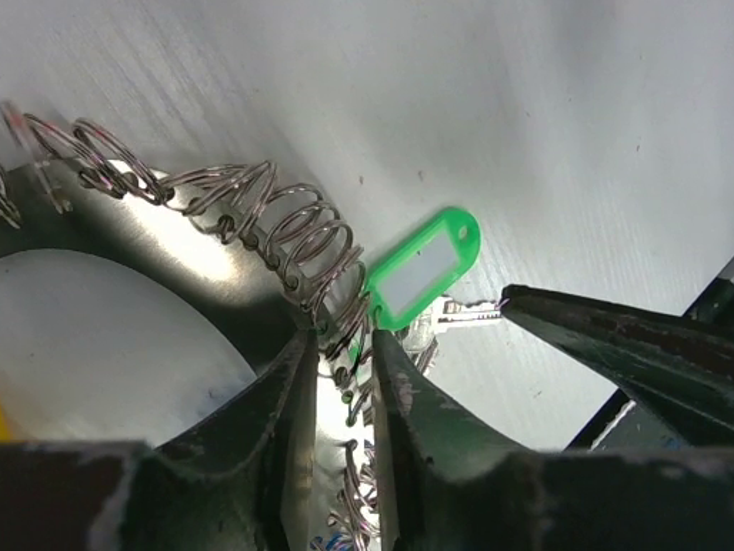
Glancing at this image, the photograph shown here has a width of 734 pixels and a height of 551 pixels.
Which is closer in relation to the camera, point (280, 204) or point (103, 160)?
point (103, 160)

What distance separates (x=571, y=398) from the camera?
24.6 centimetres

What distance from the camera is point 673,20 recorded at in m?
0.206

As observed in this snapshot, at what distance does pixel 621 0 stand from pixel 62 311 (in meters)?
0.196

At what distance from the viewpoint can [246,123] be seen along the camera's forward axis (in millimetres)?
130

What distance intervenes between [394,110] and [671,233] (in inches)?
6.46

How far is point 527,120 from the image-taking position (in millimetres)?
180

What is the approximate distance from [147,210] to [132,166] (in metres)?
0.010

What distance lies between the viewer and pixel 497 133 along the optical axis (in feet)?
0.572

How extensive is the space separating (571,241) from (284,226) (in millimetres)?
120

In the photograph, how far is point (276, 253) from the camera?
143 millimetres

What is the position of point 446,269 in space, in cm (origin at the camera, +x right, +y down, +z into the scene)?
(2.5, -0.2, 17.6)

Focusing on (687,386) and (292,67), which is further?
(292,67)

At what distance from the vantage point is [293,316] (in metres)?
0.150

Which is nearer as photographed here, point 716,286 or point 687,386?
point 687,386

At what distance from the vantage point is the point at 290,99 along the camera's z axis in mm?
134

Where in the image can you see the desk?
(570,97)

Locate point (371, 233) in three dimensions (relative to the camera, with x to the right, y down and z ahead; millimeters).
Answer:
(1, -12, 159)
